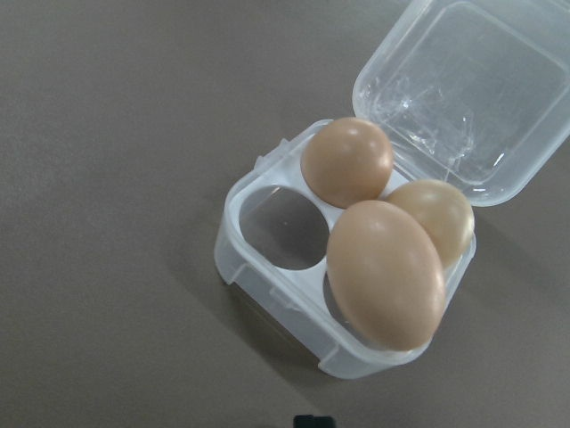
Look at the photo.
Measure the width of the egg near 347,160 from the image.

I'd put it at 4.2cm.

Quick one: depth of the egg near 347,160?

17.9cm.

